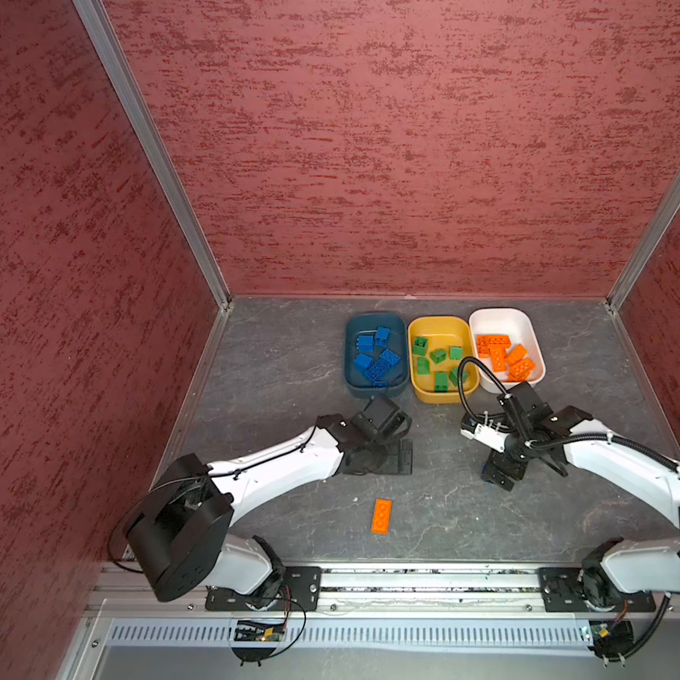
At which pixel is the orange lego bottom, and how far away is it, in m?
(382, 511), 0.844 m
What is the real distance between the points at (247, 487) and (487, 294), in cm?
96.0
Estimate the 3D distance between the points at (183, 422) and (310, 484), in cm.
39.8
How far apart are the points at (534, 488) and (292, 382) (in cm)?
62.6
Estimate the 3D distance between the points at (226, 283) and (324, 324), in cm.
34.4
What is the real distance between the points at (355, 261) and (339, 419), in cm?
62.7
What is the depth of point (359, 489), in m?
0.885
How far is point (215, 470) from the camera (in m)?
0.469
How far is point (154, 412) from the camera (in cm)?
94.3
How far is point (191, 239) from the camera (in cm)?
108.4
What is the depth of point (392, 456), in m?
0.776
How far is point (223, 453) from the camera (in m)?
0.935
